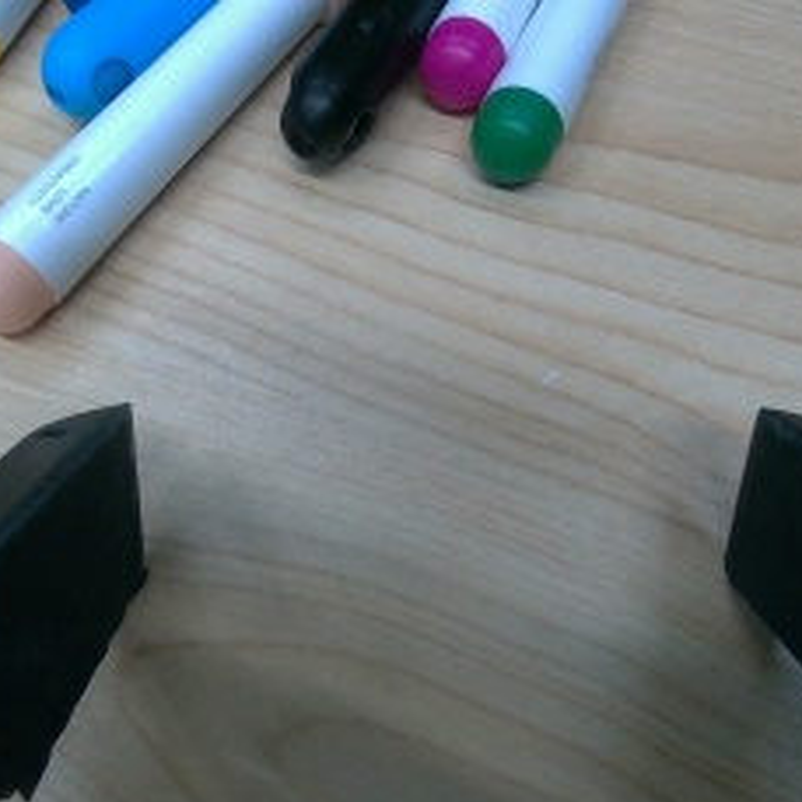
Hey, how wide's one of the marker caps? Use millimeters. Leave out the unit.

13

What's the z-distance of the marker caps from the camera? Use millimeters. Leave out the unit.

124

